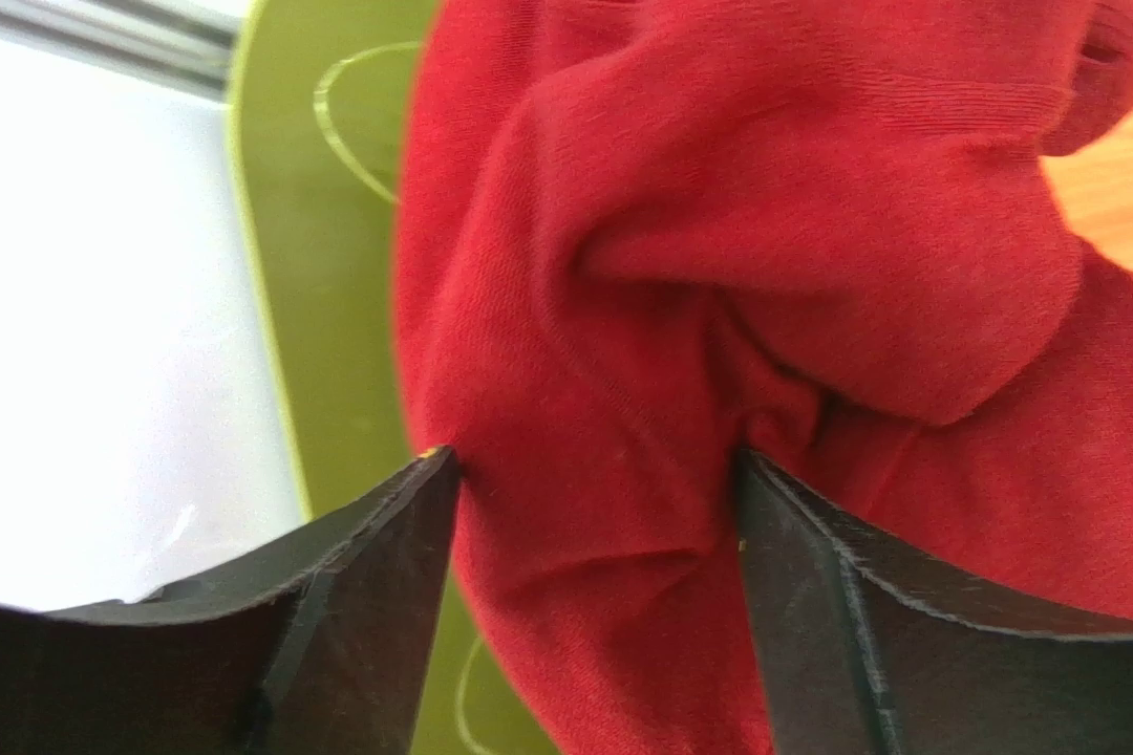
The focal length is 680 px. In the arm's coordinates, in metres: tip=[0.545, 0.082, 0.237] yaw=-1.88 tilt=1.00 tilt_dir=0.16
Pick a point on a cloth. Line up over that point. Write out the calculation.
Cloth: pixel (741, 250)
Going straight down, the gripper lands at: (595, 471)
Error right in the image: about 0.037 m
Error up in the image: about 0.043 m
Image right, in the arm's axes = (cos(yaw), sin(yaw)) = (cos(-1.88), sin(-1.88)) = (-0.304, -0.953)
Image up, in the arm's axes = (-sin(yaw), cos(yaw)) = (0.953, -0.304)
Move = error right * image right + error up * image up = 0.037 * (-0.304, -0.953) + 0.043 * (0.953, -0.304) = (0.030, -0.048) m
Target = tip + move = (0.545, 0.082) + (0.030, -0.048) = (0.575, 0.034) m
Distance to move = sqrt(0.030^2 + (-0.048)^2) = 0.057 m
Lined up before the move (within 0.02 m)? 0.057 >= 0.02, so no
